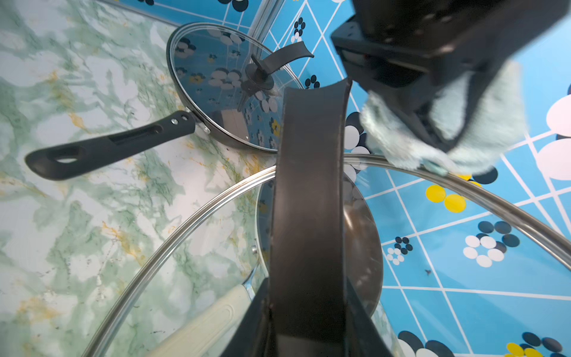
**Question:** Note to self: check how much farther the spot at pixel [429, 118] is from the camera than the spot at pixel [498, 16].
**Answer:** Looks like 5.9 cm.

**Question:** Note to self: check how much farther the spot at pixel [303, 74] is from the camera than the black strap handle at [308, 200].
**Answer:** Looks like 49.0 cm.

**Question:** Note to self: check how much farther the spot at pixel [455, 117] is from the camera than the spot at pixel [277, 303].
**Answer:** Looks like 5.0 cm.

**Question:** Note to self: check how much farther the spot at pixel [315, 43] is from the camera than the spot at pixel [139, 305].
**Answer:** Looks like 29.2 cm.

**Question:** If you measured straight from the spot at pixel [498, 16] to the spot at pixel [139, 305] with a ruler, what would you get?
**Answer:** Around 37.6 cm.

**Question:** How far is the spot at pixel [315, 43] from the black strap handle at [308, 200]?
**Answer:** Close to 56.8 cm.

